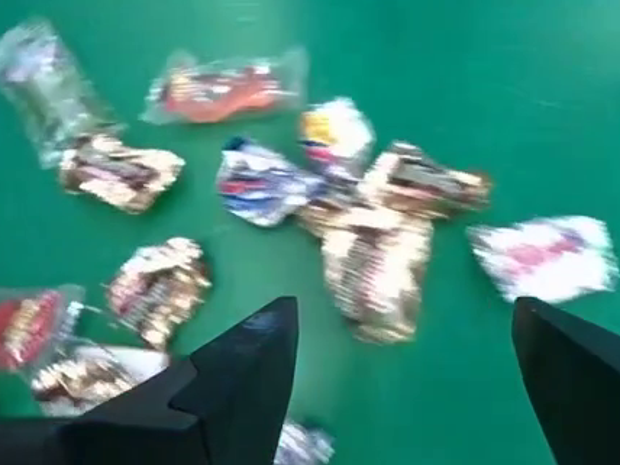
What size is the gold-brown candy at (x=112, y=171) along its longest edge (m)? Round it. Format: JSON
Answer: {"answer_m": 0.05}
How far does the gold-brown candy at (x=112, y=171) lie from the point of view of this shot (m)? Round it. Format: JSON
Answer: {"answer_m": 0.19}
